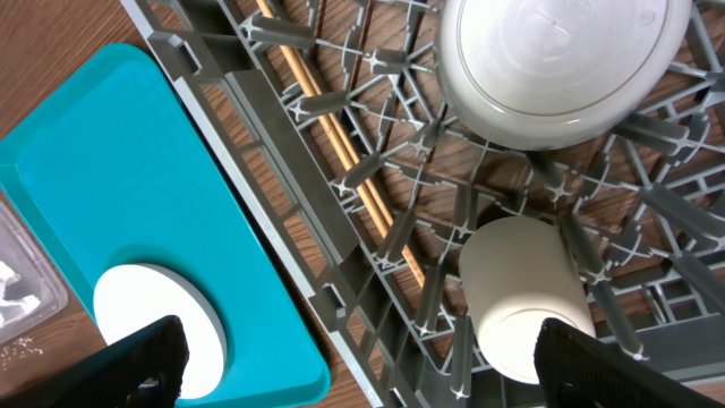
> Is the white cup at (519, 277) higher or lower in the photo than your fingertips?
The white cup at (519, 277) is higher in the photo.
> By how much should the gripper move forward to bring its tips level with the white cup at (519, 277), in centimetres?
Measured along the approach axis, the fingertips are short of the white cup at (519, 277) by 8.7cm.
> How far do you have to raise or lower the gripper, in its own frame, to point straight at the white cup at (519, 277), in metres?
In the tool frame, the vertical correction needed to align with the white cup at (519, 277) is 0.044m down.
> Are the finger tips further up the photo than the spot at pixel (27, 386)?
Yes.
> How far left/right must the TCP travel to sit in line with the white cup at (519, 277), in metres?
The off-center distance of the white cup at (519, 277) from the gripper centerline is 0.083m to the right.
